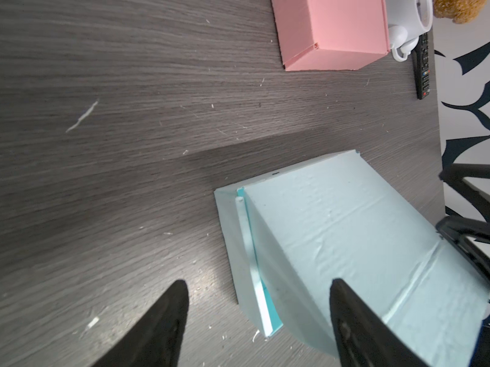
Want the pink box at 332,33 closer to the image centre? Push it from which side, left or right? right
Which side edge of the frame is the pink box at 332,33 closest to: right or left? right
